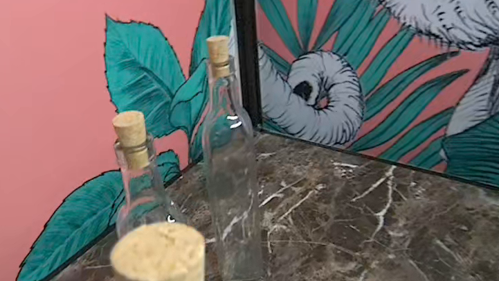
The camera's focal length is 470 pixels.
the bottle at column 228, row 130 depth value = 48.0 centimetres.
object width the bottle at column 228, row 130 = 5.6 centimetres.
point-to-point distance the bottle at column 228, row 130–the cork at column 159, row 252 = 37.7 centimetres.
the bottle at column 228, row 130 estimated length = 27.1 centimetres.
